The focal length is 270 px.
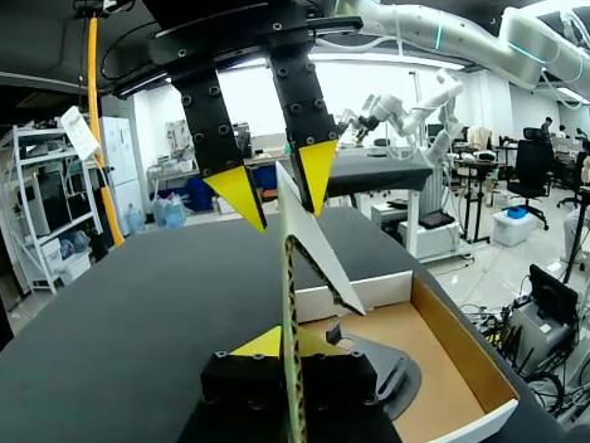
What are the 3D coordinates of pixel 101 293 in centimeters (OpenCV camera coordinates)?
(-34.9, 12.7, 37.3)

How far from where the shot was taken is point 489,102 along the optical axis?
4413mm

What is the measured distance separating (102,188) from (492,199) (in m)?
4.178

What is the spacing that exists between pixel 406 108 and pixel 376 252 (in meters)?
1.231

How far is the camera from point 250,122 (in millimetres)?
4584

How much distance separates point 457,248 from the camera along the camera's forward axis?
172.2cm

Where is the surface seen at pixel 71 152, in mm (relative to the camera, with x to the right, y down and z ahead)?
(-2890, -934, 2453)

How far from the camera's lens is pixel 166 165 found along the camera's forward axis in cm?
425.3

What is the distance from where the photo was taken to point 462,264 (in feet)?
5.649

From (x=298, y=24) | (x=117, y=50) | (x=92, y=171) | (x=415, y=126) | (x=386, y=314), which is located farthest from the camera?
(x=117, y=50)

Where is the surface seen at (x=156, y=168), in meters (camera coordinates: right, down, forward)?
(-2.460, -0.978, 4.229)

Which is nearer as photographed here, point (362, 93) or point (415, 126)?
point (415, 126)

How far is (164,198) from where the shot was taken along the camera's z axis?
13.801ft

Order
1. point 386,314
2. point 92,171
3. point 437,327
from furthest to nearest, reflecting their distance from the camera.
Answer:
point 92,171
point 386,314
point 437,327

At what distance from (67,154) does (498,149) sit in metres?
7.659

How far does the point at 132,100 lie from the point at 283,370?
519.1 centimetres

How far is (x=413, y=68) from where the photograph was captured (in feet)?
14.573

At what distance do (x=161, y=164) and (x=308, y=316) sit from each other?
4.823 meters

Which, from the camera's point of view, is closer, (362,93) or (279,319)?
(279,319)

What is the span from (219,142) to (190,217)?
4.351 m

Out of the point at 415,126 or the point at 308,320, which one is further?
the point at 415,126

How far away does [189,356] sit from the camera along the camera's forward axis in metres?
0.234

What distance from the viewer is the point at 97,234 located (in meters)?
2.736
